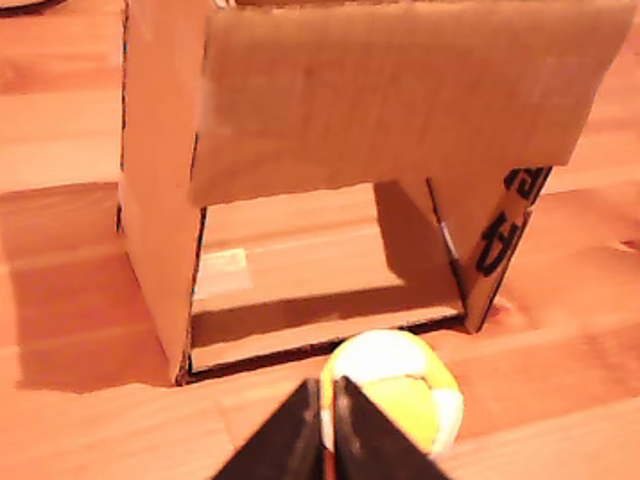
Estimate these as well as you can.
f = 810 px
From where the picture was taken, the spot at pixel 280,368 is about 14.1 inches away.
In this image, the depth of the footbag @ 400,393 is roughly 12.2 inches.
The Euclidean distance from the footbag @ 400,393 to the spot at pixel 113,337 measures 5.1 inches.
